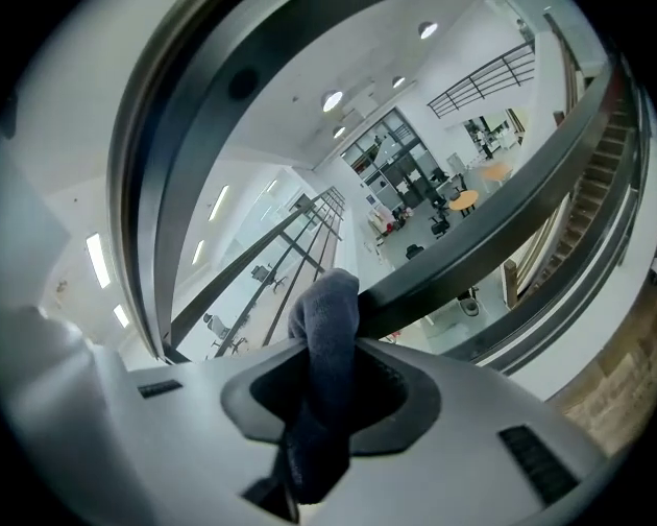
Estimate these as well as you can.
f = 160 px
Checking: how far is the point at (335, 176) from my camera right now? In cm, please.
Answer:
717.8 cm
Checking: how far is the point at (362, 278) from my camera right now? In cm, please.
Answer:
178.4 cm
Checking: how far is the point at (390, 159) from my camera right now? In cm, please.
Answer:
666.6 cm
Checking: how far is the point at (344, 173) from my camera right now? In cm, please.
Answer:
707.0 cm
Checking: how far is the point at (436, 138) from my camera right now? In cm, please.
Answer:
535.5 cm
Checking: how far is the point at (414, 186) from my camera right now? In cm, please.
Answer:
702.4 cm
